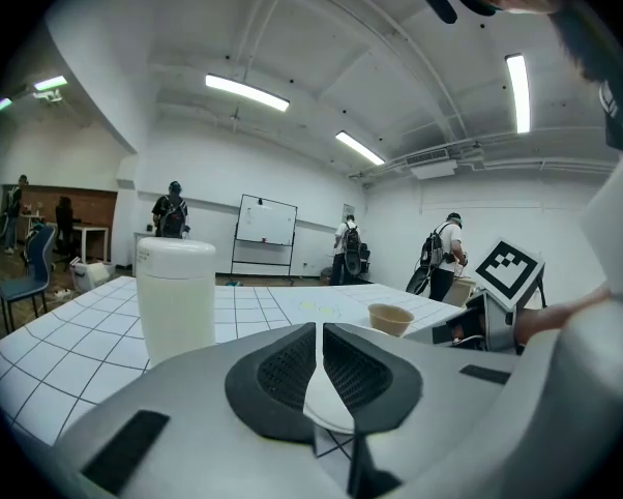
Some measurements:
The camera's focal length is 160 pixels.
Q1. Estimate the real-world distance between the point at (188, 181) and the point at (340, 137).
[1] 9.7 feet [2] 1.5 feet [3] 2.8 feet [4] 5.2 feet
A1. 1

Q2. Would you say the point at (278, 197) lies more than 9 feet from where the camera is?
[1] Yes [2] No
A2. 1

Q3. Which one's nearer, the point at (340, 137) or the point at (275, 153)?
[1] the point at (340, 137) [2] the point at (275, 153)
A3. 1

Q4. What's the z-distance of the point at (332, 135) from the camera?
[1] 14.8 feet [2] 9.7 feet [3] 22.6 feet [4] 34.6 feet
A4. 2

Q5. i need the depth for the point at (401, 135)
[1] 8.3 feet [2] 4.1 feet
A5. 1

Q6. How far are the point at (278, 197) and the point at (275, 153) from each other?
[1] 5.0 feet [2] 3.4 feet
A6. 2

